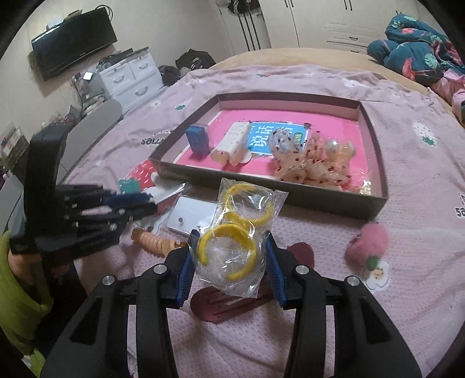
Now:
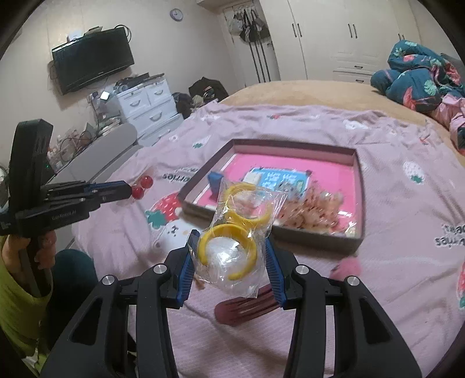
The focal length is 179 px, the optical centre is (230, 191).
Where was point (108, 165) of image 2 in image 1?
[93, 145]
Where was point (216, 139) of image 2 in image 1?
[200, 98]
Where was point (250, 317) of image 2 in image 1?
[241, 309]
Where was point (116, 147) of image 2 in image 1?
[101, 125]
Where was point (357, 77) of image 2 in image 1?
[351, 48]
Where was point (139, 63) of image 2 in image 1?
[122, 40]
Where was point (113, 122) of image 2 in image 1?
[97, 101]
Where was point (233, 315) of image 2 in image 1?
[215, 309]
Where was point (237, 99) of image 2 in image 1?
[225, 65]
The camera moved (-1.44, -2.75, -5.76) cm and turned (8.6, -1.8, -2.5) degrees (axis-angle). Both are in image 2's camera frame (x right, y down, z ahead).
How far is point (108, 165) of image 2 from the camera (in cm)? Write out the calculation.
Same point in image 1: (93, 145)
Lens distortion: too large to triangulate
Depth by eye ≈ 105.3 cm
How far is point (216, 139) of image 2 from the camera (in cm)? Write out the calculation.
Same point in image 1: (200, 98)
Lens distortion: too large to triangulate
Depth by eye ≈ 51.7 cm
